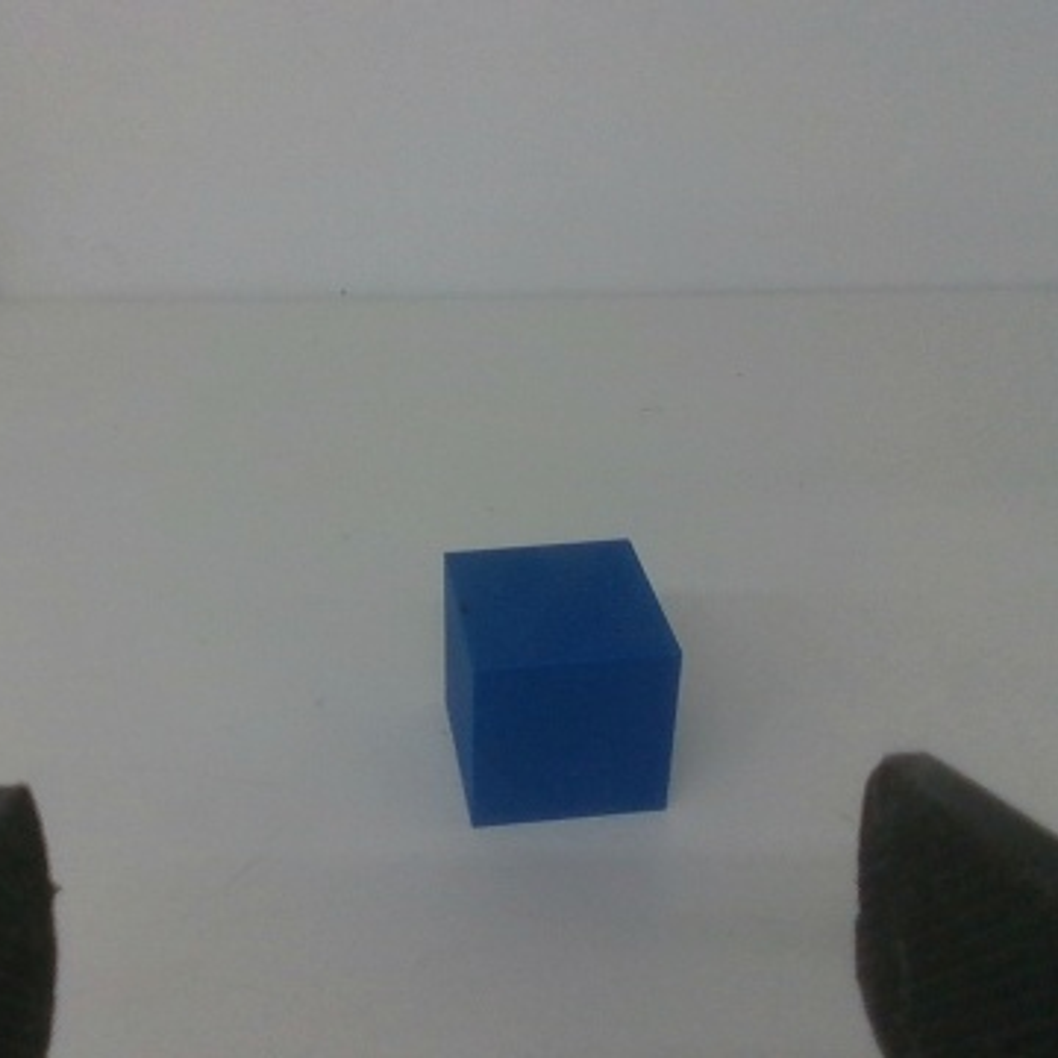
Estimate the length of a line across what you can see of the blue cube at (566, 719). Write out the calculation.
Real size: about 7.0 cm
Edges: (553, 544), (574, 819)
Size in the image = sqrt((574 - 553)^2 + (819 - 544)^2) = 276 px
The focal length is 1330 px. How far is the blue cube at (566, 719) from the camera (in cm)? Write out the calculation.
Distance = focal length * real size / size in the image = 1330 * 7.0 / 276 = 33.7 cm
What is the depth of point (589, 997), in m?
0.292
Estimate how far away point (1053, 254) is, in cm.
62.6
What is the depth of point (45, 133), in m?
0.601
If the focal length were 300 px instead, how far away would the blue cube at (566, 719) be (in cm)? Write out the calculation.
Distance = focal length * real size / size in the image = 300 * 7.0 / 276 = 7.6 cm
